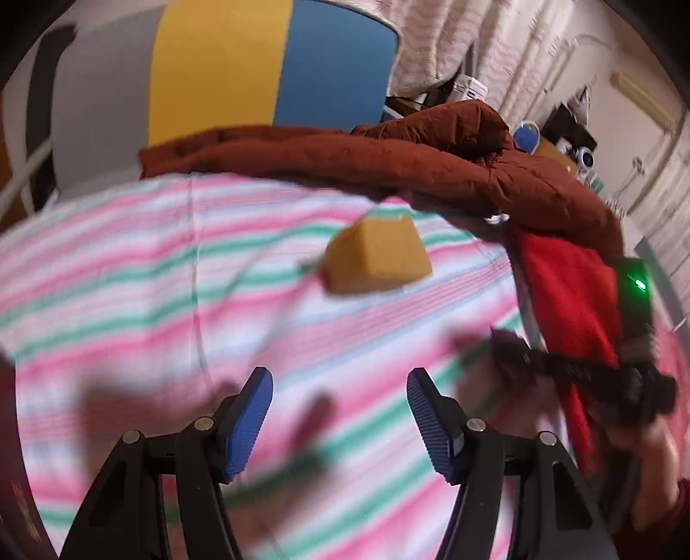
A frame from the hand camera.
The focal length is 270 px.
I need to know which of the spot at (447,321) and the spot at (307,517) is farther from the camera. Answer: The spot at (447,321)
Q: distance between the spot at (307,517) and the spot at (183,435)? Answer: 3.8 inches
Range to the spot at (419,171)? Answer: 10.6 inches
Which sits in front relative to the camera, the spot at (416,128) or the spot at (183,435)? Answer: The spot at (183,435)
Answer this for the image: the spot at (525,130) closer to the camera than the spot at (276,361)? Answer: Nope
